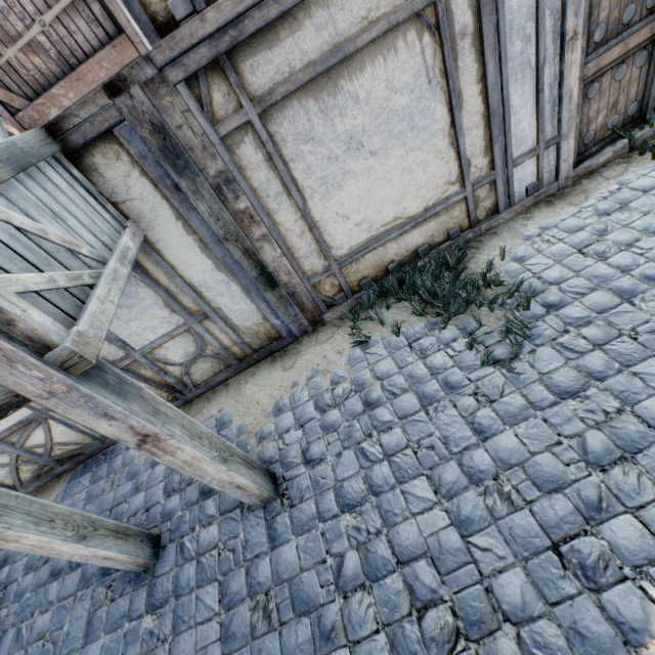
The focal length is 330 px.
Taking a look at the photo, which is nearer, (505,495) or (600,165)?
(505,495)

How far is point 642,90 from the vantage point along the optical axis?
379 centimetres

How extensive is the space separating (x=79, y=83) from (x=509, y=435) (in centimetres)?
401

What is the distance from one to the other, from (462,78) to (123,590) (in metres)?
5.87

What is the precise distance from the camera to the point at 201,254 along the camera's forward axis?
134 inches

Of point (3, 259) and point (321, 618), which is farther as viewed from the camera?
point (321, 618)

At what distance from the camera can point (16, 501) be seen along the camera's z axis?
2406 mm

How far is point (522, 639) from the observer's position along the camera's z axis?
1.89 metres

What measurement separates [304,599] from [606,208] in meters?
4.84

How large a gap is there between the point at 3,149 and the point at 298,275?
2538 mm

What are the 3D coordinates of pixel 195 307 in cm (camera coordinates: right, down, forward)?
(-150, -23, 375)

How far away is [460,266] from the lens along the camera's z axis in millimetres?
3895

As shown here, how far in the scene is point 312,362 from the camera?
4.04m

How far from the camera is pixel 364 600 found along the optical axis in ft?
7.59

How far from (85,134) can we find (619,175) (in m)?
5.49

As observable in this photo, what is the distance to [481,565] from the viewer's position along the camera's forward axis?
85.4 inches

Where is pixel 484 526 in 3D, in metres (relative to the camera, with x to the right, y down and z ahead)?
(1.10, 1.39, 2.29)

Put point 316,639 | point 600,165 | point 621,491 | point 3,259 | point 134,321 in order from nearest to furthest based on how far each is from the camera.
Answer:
point 3,259 → point 621,491 → point 316,639 → point 134,321 → point 600,165

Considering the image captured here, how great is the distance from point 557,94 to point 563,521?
4.03 metres

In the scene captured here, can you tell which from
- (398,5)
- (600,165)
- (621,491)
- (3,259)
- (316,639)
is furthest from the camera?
(600,165)

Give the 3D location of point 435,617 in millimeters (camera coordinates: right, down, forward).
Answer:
(692, 1860, 2100)

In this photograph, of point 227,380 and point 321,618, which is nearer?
point 321,618

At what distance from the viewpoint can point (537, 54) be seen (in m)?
3.13
